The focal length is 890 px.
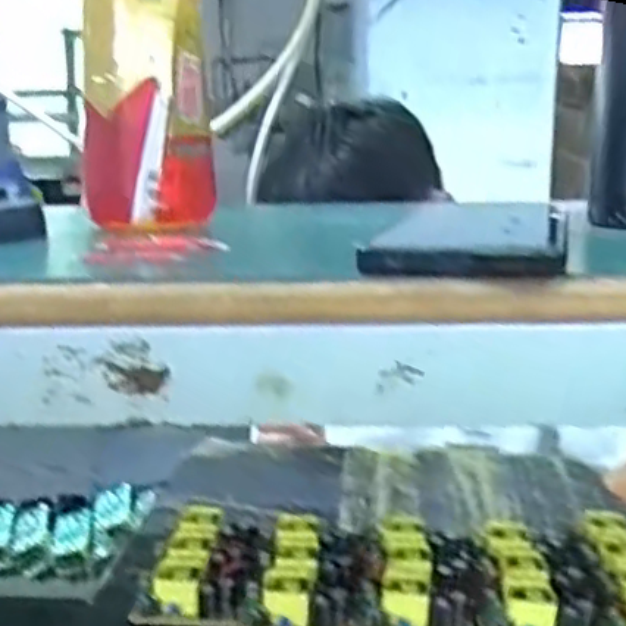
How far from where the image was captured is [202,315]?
33.8 cm

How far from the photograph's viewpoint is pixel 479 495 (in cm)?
67.6

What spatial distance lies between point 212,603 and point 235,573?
0.027m

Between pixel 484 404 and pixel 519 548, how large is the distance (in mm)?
244

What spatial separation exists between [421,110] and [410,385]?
2.275m

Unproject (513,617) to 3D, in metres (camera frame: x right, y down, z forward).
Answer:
(0.108, 0.164, 0.480)

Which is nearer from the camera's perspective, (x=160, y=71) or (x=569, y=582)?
(x=160, y=71)

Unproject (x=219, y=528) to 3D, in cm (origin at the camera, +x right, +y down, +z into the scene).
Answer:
(-6.0, 13.9, 56.4)

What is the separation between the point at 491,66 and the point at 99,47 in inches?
83.99

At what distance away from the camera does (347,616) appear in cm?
48.6

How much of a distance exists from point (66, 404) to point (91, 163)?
0.619 ft

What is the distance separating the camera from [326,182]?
930 millimetres

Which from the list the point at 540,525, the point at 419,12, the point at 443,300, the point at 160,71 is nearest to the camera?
the point at 443,300

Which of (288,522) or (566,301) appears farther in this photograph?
(288,522)

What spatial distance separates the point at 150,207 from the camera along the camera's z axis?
476mm

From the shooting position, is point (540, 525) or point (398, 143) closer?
point (540, 525)

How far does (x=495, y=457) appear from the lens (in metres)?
0.759

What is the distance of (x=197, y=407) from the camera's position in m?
0.341

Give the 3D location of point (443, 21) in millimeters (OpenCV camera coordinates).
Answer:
(347, -783, 2424)

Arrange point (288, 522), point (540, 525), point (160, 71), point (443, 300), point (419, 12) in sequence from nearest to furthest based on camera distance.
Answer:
point (443, 300) → point (160, 71) → point (288, 522) → point (540, 525) → point (419, 12)

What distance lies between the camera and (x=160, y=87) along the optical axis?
46.6cm

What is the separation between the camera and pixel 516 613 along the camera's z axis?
1.579 feet

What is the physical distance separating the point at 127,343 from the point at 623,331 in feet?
0.611
